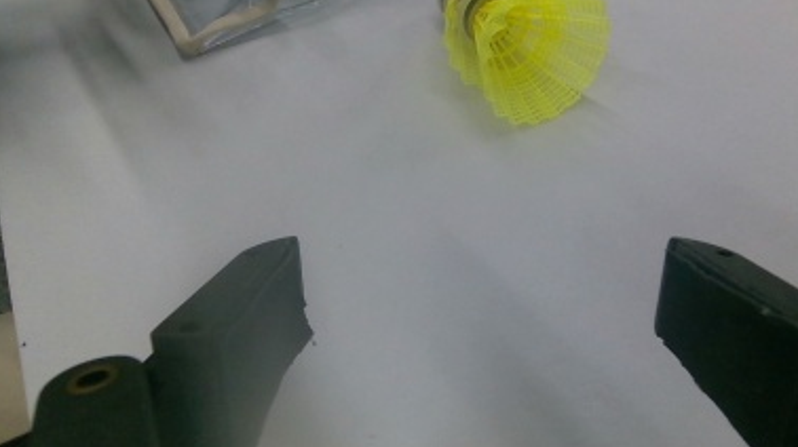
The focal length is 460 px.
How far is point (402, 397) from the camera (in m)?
0.161
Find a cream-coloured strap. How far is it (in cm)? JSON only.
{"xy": [188, 43], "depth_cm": 28.0}
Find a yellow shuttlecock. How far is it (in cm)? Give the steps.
Pixel: (526, 26)
Edge pixels: (450, 51), (604, 51)
Span in the image = 604 - 450 = 154 px
Physical span: about 7.4 cm
Distance = focal length * physical span / span in the image = 460 * 7.4 / 154 = 22.1 cm
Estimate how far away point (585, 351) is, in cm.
16.4
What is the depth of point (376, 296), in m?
0.184
